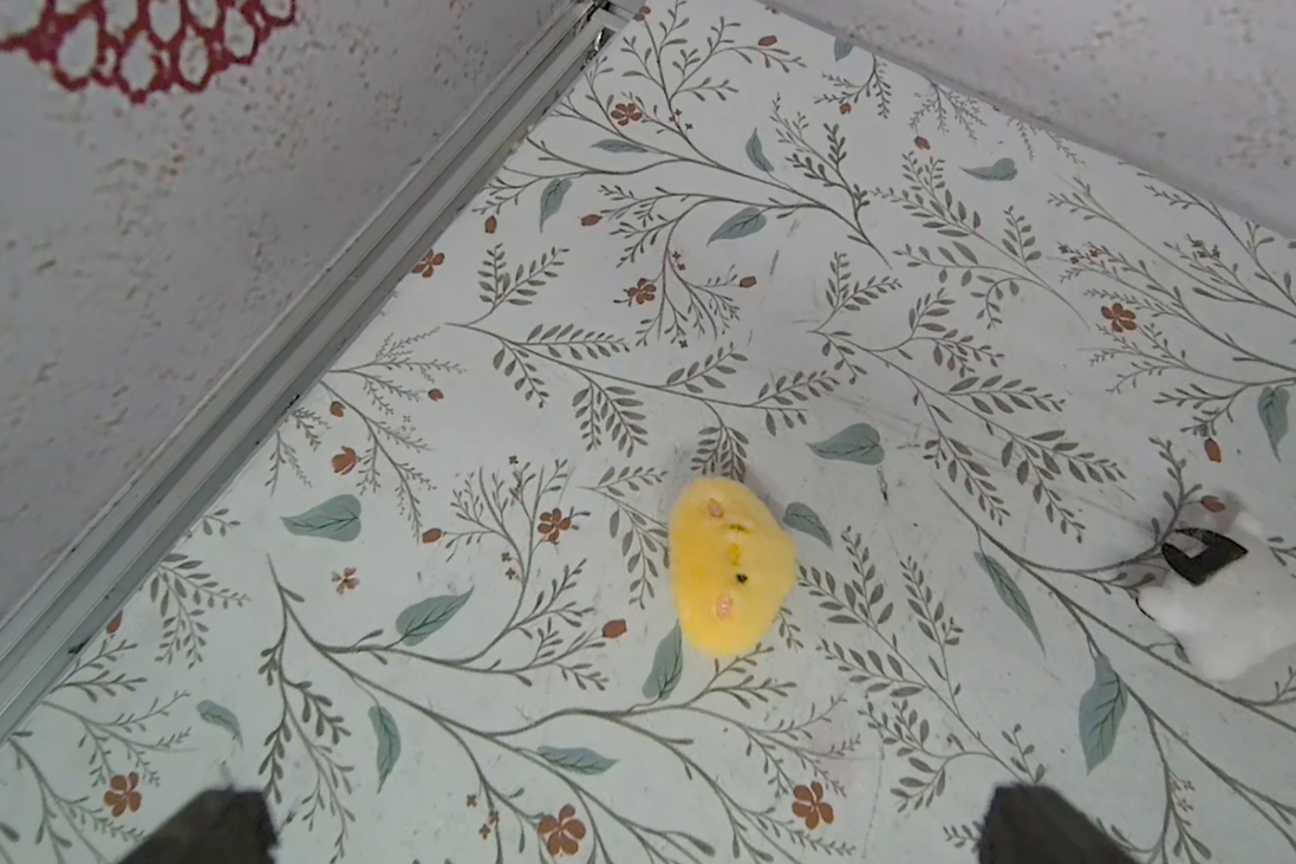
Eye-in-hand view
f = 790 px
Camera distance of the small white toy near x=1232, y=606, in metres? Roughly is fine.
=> 0.29 metres
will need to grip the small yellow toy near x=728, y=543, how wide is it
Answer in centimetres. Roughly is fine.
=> 5 centimetres
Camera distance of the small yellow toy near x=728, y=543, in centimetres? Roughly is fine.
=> 30 centimetres
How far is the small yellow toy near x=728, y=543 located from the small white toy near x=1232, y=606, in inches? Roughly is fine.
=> 7 inches
